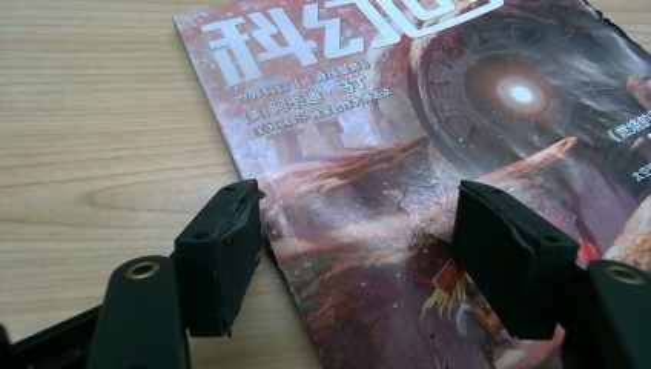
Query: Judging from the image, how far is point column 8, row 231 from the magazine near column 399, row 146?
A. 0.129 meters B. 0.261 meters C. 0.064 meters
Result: A.
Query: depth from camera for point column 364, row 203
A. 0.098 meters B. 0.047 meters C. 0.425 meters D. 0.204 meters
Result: A.
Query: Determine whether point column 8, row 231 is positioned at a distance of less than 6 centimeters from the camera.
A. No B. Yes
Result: A.
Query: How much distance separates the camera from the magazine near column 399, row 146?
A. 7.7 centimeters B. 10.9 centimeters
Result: B.
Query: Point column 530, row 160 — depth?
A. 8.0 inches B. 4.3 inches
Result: B.
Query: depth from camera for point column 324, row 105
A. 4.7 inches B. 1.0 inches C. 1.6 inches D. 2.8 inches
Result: A.
